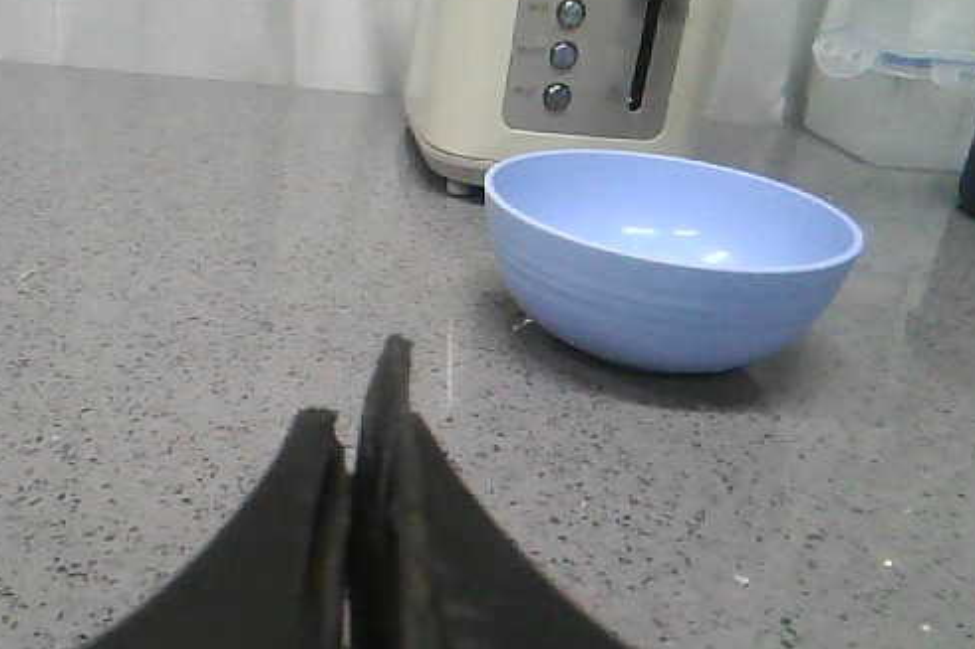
Query: What's the lateral misalignment of the blue bowl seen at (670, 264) relative to the jaws?
A: right 9.6 cm
B: left 9.6 cm
Result: A
Query: how far ahead of the gripper tips is the blue bowl along its axis
A: 32.5 cm
B: 10.5 cm
C: 18.5 cm
D: 6.0 cm
Result: C
